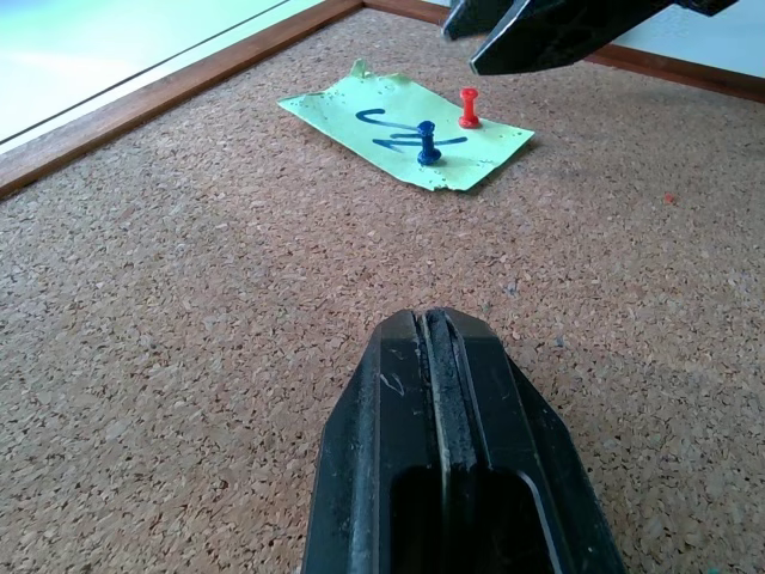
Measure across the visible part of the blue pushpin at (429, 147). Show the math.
Physical span ~ 1.4 cm
Edge pixels: (429, 121), (429, 164)
Span in the image = 164 - 121 = 43 px
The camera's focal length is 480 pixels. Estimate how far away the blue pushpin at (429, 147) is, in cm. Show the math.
Depth = focal length * physical span / span in the image = 480 * 1.4 / 43 = 15.6 cm
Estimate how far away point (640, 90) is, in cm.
19.3
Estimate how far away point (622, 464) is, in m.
0.092
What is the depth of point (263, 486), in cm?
8.9
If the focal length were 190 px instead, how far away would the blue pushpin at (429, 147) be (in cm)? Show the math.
Depth = focal length * physical span / span in the image = 190 * 1.4 / 43 = 6.2 cm
